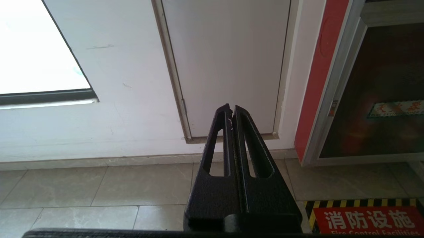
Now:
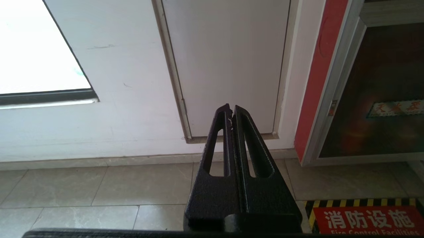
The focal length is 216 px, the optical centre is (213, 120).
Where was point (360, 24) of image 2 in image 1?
[361, 24]
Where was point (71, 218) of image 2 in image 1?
[71, 218]
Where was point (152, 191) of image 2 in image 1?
[152, 192]
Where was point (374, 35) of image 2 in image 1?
[375, 35]
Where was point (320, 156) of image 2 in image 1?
[320, 156]
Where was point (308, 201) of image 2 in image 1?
[308, 201]
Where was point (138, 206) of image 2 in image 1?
[138, 206]
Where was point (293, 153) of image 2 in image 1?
[294, 153]
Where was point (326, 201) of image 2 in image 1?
[326, 201]
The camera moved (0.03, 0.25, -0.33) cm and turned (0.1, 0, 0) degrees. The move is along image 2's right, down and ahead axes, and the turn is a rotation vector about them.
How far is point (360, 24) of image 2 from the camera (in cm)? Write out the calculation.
Same point in image 1: (361, 24)
Lens distortion: small
With the camera's turn undone = (361, 24) rotated by (-0.1, 0, 0) degrees = (361, 24)
Disparity in x = 361 - 360 = 1 px, too small to triangulate
Depth ≈ 67.9 cm
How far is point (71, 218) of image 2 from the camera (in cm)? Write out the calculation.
Same point in image 1: (71, 218)
Lens distortion: small
With the camera's turn undone = (71, 218) rotated by (-0.1, 0, 0) degrees = (71, 218)
Disparity in x = 71 - 71 = 0 px, too small to triangulate
Depth ≈ 127.6 cm
